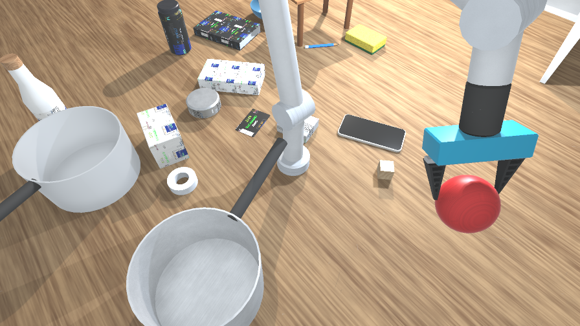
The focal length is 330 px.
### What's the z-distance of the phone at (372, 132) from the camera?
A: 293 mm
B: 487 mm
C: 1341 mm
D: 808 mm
D

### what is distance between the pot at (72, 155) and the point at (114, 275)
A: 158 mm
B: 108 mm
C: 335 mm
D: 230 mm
C

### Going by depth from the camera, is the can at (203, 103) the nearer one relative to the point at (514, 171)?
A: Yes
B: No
B

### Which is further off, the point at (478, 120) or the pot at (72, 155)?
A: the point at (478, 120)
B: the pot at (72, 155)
B

